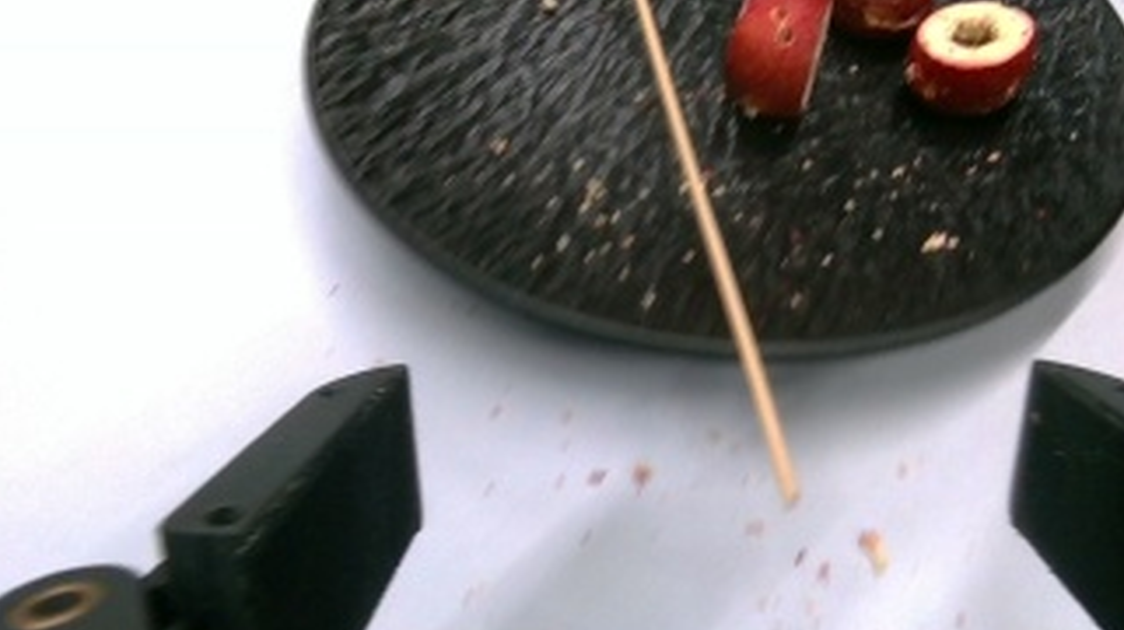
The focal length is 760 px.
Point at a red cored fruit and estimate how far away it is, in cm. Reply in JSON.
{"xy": [779, 36], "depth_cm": 17.3}
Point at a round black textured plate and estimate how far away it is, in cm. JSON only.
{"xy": [908, 215], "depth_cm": 17.2}
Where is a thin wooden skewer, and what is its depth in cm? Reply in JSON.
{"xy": [744, 334], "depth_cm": 14.3}
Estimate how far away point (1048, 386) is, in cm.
9.1
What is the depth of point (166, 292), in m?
0.170
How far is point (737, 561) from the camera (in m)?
0.143
